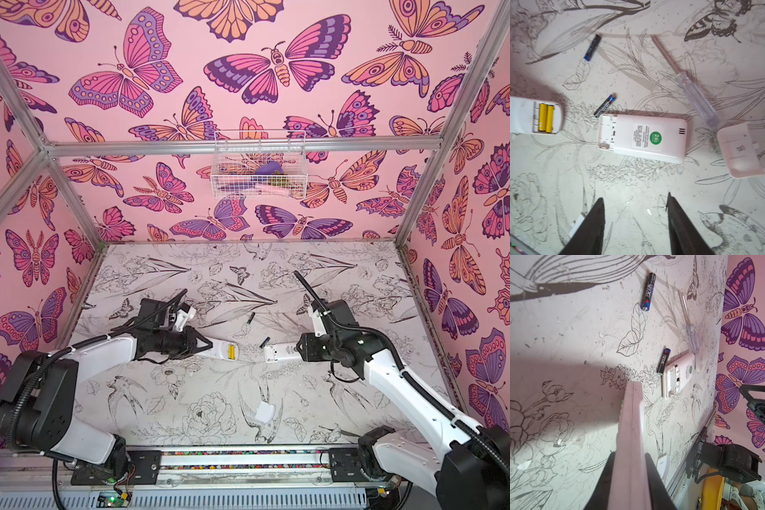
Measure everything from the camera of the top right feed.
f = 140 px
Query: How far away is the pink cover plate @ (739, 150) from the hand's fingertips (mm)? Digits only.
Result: 144
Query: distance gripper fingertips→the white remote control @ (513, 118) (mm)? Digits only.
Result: 242
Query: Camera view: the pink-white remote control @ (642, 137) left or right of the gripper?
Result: right
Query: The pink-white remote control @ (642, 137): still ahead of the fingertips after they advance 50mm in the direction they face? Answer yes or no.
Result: Yes.
